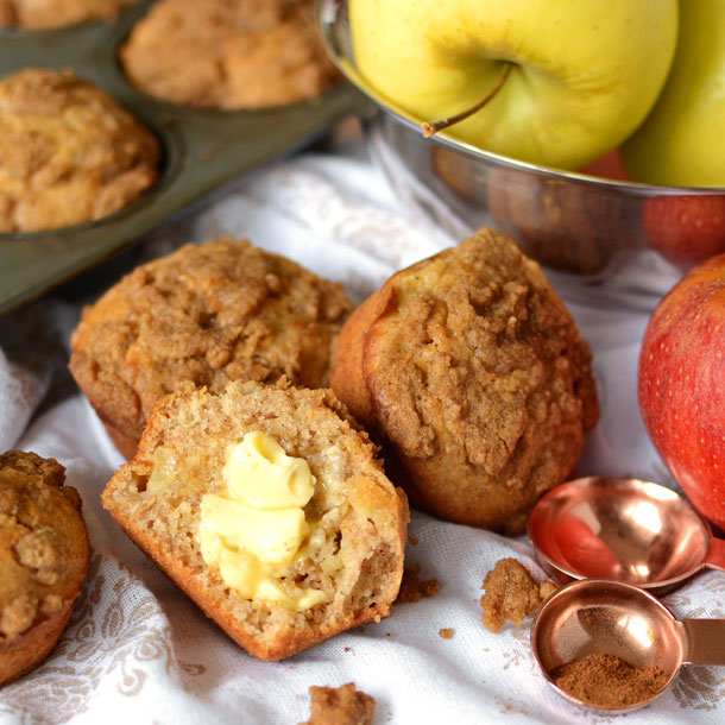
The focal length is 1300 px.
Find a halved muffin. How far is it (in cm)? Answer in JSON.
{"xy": [265, 514], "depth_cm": 27.0}
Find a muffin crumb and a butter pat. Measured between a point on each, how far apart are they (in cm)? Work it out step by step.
Muffin crumb: at (511, 594), depth ~ 29.0 cm
Butter pat: at (258, 522), depth ~ 27.0 cm
Gap across the image ~ 5.8 cm
Depth gap = 29.0 - 27.0 = 2.0 cm
Total distance = sqrt(gap across the image**2 + depth gap**2) = sqrt(5.8**2 + 2.0**2) = 6.1 cm
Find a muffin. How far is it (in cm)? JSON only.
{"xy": [470, 380], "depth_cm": 29.3}
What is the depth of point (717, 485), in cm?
29.4
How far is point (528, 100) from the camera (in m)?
0.317
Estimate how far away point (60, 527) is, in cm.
27.4
